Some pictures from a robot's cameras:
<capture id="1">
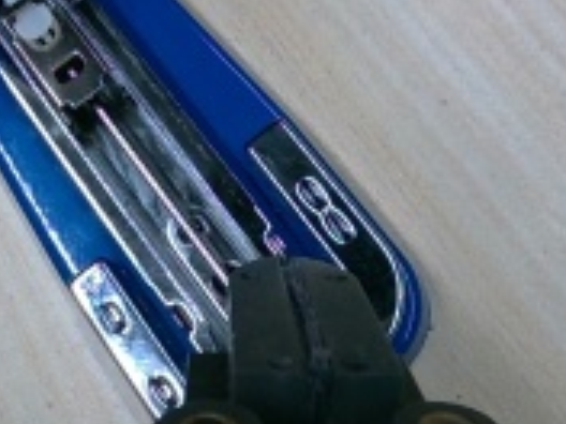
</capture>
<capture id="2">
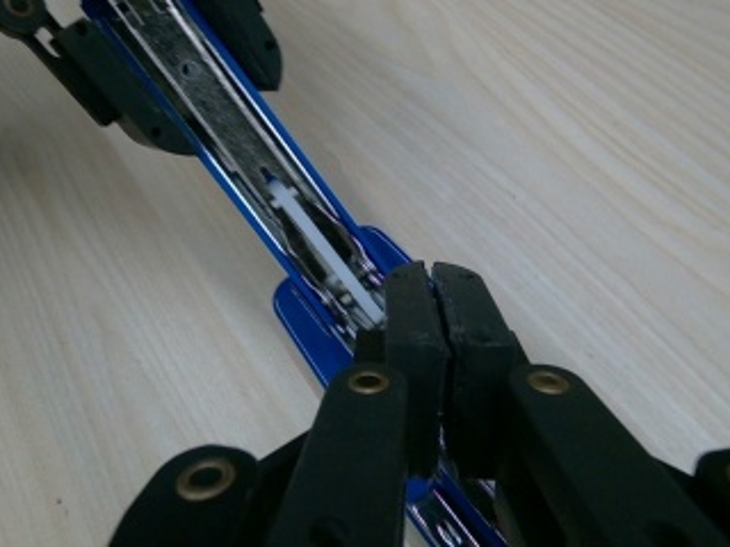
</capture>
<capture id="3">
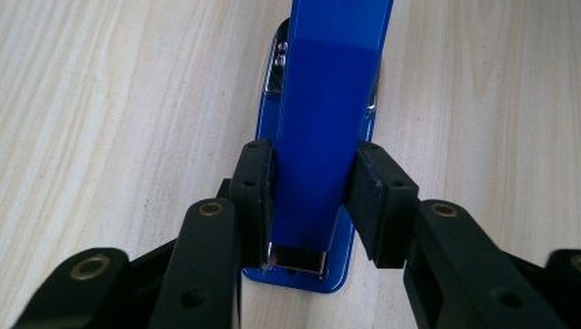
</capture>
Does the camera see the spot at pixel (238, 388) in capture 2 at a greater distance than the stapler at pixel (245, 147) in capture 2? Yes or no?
Yes
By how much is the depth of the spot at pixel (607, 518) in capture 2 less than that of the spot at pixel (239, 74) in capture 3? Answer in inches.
4.4 inches
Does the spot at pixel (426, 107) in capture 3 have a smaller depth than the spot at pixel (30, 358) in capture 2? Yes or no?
Yes
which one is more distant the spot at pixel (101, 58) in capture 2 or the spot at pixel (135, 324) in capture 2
The spot at pixel (135, 324) in capture 2
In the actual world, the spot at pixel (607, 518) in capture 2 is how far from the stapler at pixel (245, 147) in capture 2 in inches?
Approximately 4.9 inches
